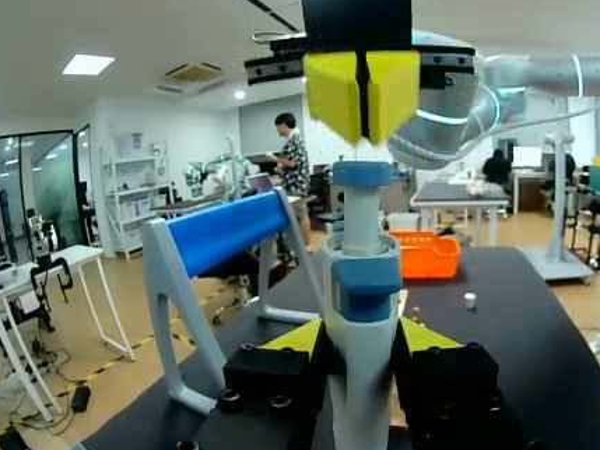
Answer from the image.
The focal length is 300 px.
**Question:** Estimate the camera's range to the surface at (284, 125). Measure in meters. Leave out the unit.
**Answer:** 3.3

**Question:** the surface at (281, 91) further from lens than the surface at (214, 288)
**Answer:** yes

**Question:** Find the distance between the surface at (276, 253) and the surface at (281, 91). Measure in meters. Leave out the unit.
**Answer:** 3.9

